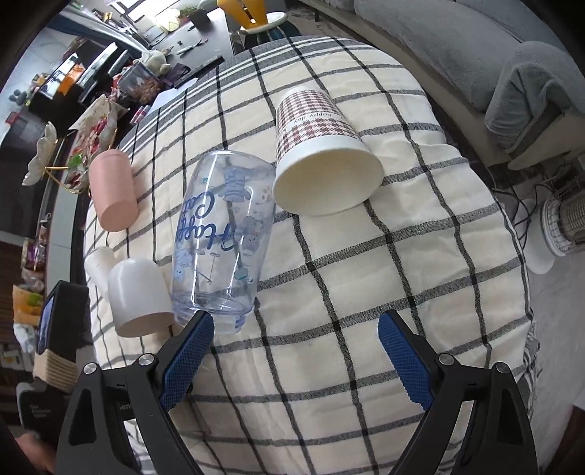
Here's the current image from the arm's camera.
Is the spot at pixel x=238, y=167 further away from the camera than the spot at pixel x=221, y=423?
No.
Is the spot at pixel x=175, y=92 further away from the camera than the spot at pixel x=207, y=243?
Yes.
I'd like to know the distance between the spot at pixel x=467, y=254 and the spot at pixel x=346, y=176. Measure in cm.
About 11.5 cm.
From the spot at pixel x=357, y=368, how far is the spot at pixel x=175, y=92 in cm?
About 70.1 cm.
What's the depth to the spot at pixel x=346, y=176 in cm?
About 13.5 cm.
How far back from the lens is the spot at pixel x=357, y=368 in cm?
About 15.1 cm.
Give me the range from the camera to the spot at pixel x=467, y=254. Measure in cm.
About 14.0 cm.
